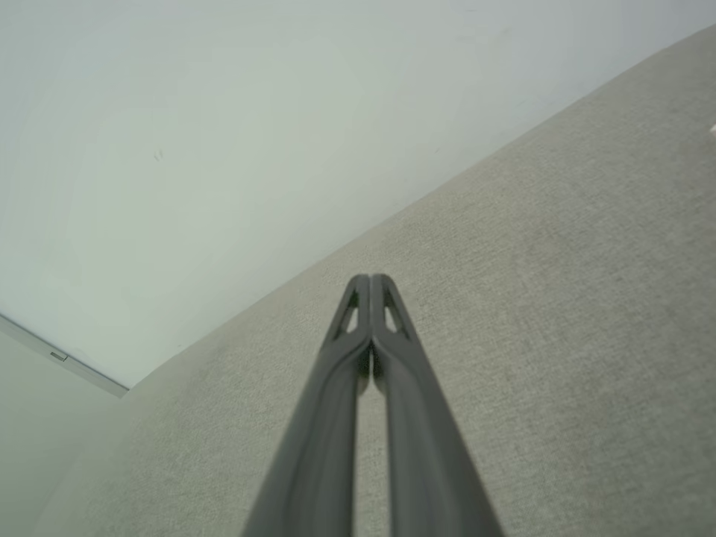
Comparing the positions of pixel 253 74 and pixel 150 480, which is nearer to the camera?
pixel 150 480

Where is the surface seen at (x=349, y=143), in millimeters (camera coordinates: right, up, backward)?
(-14, 200, -584)

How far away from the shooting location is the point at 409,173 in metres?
0.603

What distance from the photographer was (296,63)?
525mm

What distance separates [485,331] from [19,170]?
0.849m

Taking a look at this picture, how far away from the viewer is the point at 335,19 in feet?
1.611

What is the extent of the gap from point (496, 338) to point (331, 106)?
46.0cm

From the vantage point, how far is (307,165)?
609 mm

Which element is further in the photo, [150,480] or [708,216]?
[150,480]

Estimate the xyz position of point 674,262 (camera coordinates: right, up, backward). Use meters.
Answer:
(0.165, 0.003, -0.182)

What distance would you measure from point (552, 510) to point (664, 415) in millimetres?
61

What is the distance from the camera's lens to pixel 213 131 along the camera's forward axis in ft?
1.936

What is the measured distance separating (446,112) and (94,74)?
0.544m

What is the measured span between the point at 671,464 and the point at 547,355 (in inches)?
2.69

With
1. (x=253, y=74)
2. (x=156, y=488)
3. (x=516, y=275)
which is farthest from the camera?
(x=253, y=74)

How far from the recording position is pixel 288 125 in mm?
575

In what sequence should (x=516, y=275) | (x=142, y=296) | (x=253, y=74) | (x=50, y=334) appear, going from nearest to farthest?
(x=516, y=275) → (x=253, y=74) → (x=142, y=296) → (x=50, y=334)

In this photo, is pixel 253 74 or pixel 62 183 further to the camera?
pixel 62 183

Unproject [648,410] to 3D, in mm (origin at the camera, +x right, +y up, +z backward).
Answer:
(124, -61, -149)

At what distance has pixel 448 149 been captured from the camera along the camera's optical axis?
577 mm

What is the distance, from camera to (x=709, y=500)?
0.396 ft

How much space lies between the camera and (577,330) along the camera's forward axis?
19.0 cm

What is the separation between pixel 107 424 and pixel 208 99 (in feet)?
1.821
